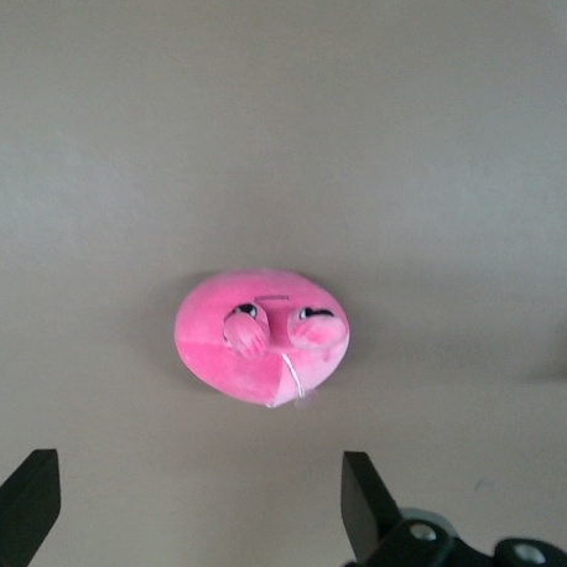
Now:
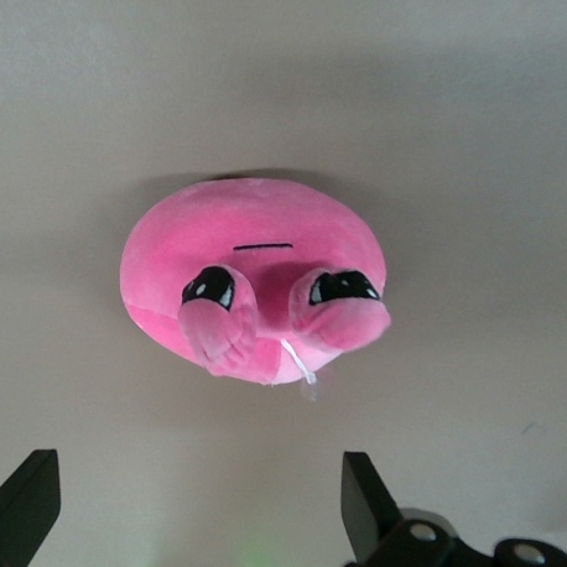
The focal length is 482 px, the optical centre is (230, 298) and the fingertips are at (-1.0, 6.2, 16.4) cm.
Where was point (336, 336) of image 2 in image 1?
[314, 334]
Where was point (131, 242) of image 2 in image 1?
[186, 303]
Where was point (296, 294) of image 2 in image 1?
[291, 317]
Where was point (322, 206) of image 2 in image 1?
[307, 282]
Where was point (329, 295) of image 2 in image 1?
[311, 315]
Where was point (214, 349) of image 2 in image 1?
[245, 337]
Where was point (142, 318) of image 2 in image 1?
[190, 351]
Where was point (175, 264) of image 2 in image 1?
[217, 309]
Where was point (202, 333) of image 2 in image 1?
[239, 328]
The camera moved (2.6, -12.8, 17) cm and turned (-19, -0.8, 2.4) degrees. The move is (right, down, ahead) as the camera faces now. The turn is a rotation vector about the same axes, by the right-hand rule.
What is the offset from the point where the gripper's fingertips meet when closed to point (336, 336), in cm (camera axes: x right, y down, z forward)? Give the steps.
Same point in image 1: (314, 334)
Lens distortion: small
Corrected for the turn = (314, 334) rotated by (19, 0.8, -2.4) degrees = (322, 167)
Shift in y = 167 - 336 = -169 px
Pixels from centre = 167 - 298 = -131 px
Depth = (focal length * move down - pixels from centre * move ahead) / shift = (482 * (-12.8) - (-131) * 17) / (-169) = (-6169.6 - (-2227)) / (-169) = -3942.6 / (-169) = 23.3 cm
Right of the camera = (x - centre x) * depth / focal length = (336 - 230) * 23.3 / 482 = 5.1 cm
Down from the camera = (y - centre y) * depth / focal length = (336 - 298) * 23.3 / 482 = 1.8 cm
From the fingertips = (right, down, depth) - fingertips = (5.1, 1.8, 23.3) - (-1.0, 6.2, 16.4) = (6.1, -4.4, 6.9) cm
Is that point where the fingertips would close? no
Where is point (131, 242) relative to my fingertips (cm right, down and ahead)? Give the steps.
Same point in image 1: (186, 303)
Lens distortion: small
Corrected for the turn = (186, 303) rotated by (19, 0.8, -2.4) degrees = (187, 140)
Shift in y = 140 - 242 = -102 px
Pixels from centre = 140 - 298 = -158 px
Depth = (focal length * move down - pixels from centre * move ahead) / shift = (482 * (-12.8) - (-158) * 17) / (-102) = (-6169.6 - (-2686)) / (-102) = -3483.6 / (-102) = 34.2 cm
Right of the camera = (x - centre x) * depth / focal length = (131 - 230) * 34.2 / 482 = -7.0 cm
Down from the camera = (y - centre y) * depth / focal length = (242 - 298) * 34.2 / 482 = -4.0 cm
From the fingertips = (right, down, depth) - fingertips = (-7.0, -4.0, 34.2) - (-1.0, 6.2, 16.4) = (-6.0, -10.2, 17.8) cm
Is that point where the fingertips would close? no
